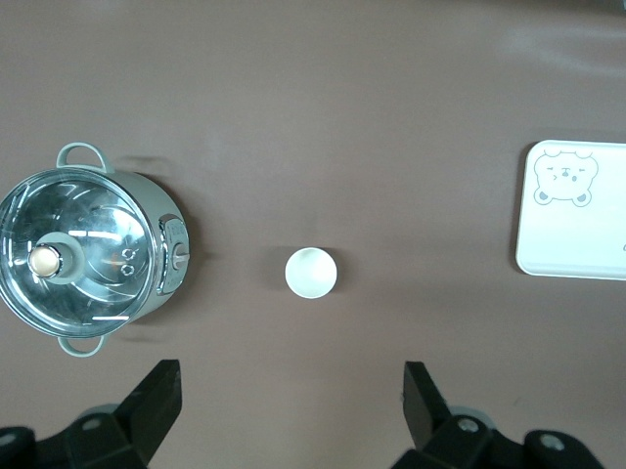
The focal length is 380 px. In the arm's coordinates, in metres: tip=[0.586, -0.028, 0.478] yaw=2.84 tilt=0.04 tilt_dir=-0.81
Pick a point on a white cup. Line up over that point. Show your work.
White cup: pixel (311, 268)
Where the gripper would land: (319, 261)
Offset right in the image ≈ -0.012 m
Offset up in the image ≈ -0.010 m
Image right, in the arm's axes = (cos(yaw), sin(yaw)) = (cos(2.84), sin(2.84)) = (-0.955, 0.297)
Image up, in the arm's axes = (-sin(yaw), cos(yaw)) = (-0.297, -0.955)
Move = offset right × image right + offset up × image up = -0.012 × (-0.955, 0.297) + (-0.010) × (-0.297, -0.955) = (0.014, 0.006) m
Goal = tip + move = (0.586, -0.028) + (0.014, 0.006) = (0.600, -0.022) m
Length of the move = √(0.014² + 0.006²) = 0.015 m
Lined up to begin with (within 0.02 m)? 0.015 < 0.02, so yes
